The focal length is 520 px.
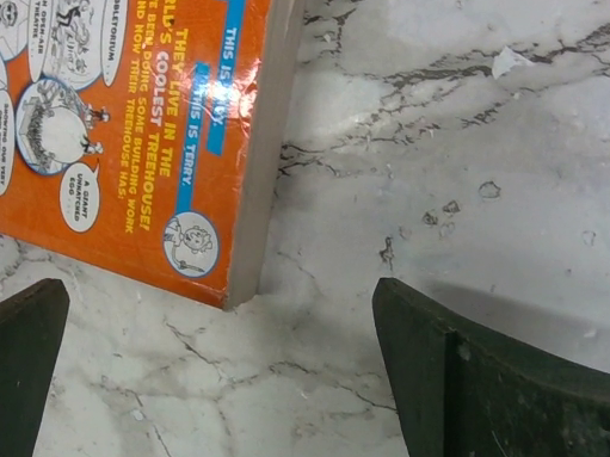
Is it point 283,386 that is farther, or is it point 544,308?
point 283,386

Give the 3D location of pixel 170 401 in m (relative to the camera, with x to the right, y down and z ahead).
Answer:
(-0.057, 0.073, 0.212)

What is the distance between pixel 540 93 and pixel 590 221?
0.04m

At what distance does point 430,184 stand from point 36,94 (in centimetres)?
15.3

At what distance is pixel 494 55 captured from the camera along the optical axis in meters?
0.16

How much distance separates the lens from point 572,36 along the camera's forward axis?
0.497 feet

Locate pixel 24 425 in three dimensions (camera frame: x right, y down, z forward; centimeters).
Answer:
(-6.4, 4.5, 11.2)

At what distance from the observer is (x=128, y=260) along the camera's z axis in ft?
0.61

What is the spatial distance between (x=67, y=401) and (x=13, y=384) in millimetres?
146

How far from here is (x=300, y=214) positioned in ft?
0.60

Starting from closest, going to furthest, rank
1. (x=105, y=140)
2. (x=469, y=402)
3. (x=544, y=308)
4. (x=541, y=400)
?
(x=541, y=400)
(x=469, y=402)
(x=544, y=308)
(x=105, y=140)

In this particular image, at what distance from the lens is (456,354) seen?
98 millimetres

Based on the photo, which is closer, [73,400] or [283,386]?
[283,386]

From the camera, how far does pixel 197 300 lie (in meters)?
0.17

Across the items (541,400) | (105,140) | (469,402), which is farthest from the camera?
(105,140)

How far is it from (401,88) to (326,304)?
0.08m

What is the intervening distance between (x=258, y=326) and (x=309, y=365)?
0.02 meters

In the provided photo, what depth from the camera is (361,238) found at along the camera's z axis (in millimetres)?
177

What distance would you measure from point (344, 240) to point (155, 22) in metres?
0.10

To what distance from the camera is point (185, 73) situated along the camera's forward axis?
167mm

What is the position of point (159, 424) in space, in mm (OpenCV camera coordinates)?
(-62, 84, 215)

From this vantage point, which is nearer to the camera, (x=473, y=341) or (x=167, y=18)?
(x=473, y=341)

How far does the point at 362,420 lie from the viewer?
18.1 centimetres
